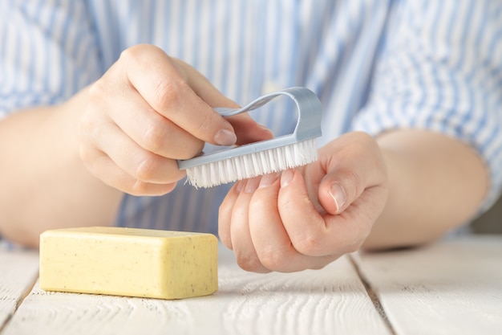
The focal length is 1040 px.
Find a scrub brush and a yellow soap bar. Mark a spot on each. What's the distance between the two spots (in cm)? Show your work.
Scrub brush: at (263, 149), depth ≈ 56.7 cm
Yellow soap bar: at (129, 262), depth ≈ 57.4 cm
Gap in the image plane ≈ 9.7 cm
Depth gap = 57.4 - 56.7 = 0.7 cm
Straight-line distance = √(gap in the image plane² + depth gap²) = √(9.7² + 0.7²) = 9.7 cm
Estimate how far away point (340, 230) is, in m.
0.583
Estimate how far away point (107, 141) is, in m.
0.610
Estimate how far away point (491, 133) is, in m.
0.839
